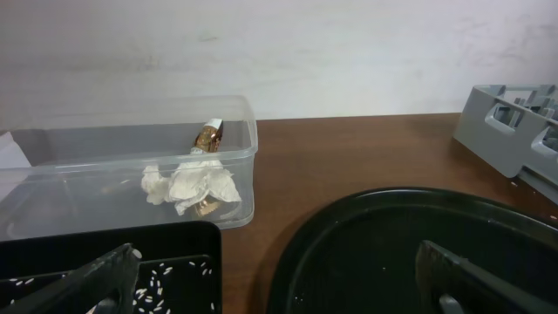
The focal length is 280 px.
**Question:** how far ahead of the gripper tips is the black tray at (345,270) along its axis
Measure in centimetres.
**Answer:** 13.7

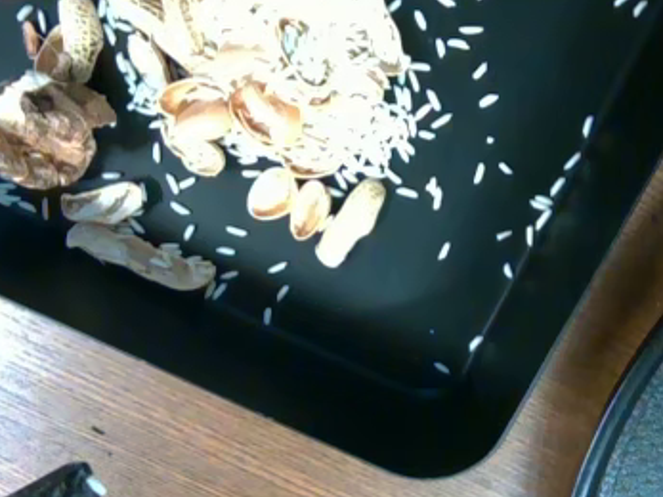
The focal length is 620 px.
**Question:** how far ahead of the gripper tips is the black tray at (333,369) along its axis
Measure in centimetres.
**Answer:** 10.9

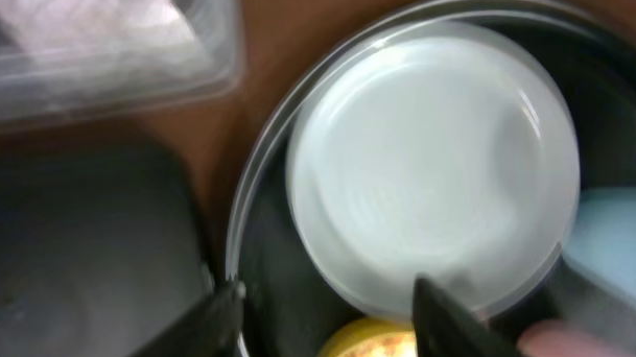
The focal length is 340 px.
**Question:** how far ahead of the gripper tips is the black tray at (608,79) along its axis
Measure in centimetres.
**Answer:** 18.2

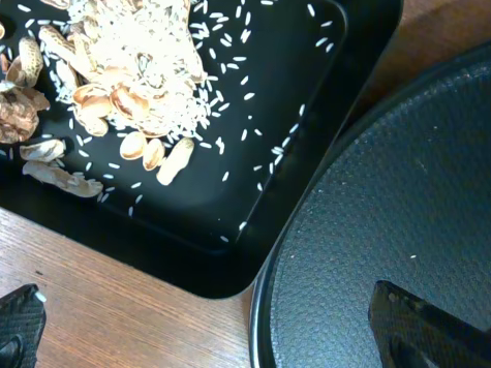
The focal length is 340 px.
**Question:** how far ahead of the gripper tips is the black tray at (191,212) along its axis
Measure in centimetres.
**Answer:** 11.5

